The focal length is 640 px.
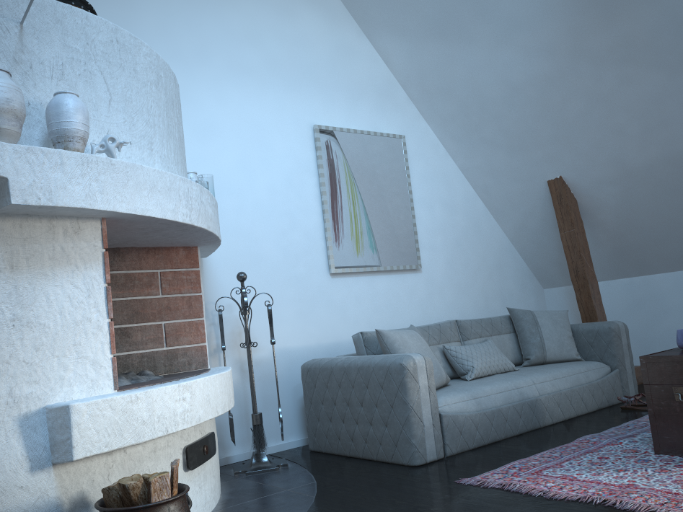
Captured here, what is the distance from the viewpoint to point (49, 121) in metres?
2.45

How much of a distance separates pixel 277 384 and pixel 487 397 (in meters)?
1.33

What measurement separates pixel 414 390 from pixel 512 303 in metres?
2.94

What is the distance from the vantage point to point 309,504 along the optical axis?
305 centimetres

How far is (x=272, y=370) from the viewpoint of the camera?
4.53m

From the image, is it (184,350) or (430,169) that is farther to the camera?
(430,169)

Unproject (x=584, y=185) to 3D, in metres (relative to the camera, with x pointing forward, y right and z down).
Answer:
(5.40, 2.06, -0.59)

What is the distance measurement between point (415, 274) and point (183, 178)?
9.51 ft

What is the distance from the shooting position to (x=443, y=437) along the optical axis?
368 centimetres

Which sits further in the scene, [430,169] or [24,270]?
[430,169]

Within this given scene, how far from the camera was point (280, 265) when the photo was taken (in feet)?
15.4

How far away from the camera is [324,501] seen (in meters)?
3.05

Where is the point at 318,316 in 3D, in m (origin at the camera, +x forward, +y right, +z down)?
(4.83, -0.17, 0.46)

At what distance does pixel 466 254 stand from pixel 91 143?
399 centimetres

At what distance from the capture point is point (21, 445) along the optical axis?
226 cm

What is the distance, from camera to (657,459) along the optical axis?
10.2 ft

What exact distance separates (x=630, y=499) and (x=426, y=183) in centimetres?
364

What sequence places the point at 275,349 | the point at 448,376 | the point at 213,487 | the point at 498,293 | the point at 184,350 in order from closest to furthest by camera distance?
the point at 213,487, the point at 184,350, the point at 448,376, the point at 275,349, the point at 498,293

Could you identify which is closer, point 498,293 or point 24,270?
point 24,270

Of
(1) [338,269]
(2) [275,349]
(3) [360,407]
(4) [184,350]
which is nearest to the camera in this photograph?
(4) [184,350]

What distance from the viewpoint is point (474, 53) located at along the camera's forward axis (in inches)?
201

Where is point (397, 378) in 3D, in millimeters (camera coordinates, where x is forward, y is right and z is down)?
(3600, 317, 693)

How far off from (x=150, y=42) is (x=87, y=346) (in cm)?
260
